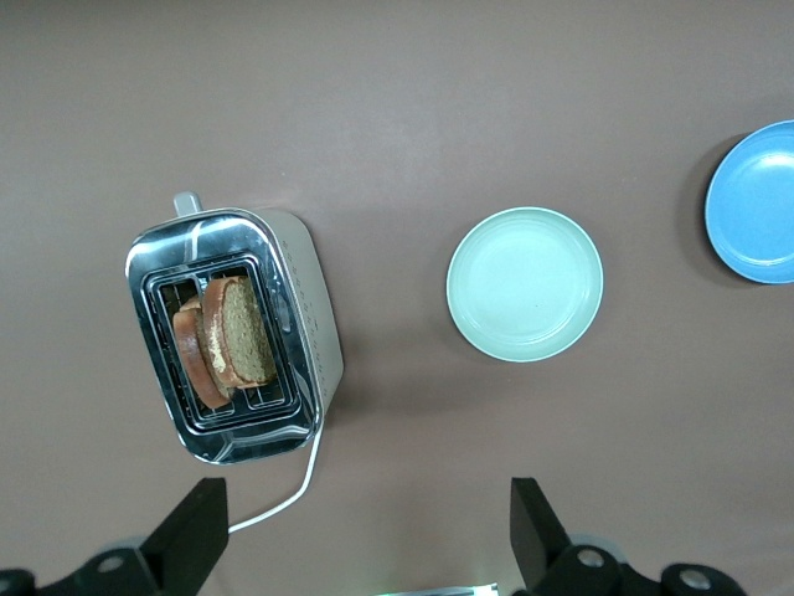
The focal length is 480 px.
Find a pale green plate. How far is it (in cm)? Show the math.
Position in the image: (526, 284)
Edges: (446, 284), (603, 284)
Span in pixels = 603 - 446 = 157 px
True span ≈ 20.1 cm
Depth = focal length * true span / span in pixels = 480 * 20.1 / 157 = 61.5 cm
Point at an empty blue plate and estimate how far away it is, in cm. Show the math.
Position in the image: (757, 200)
Edges: (748, 135), (748, 278)
Span in pixels = 278 - 135 = 143 px
True span ≈ 17.6 cm
Depth = focal length * true span / span in pixels = 480 * 17.6 / 143 = 59.1 cm
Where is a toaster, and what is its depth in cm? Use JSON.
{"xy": [305, 311], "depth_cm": 48.9}
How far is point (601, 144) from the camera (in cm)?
59.8
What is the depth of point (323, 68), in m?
0.586
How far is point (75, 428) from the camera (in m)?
0.678
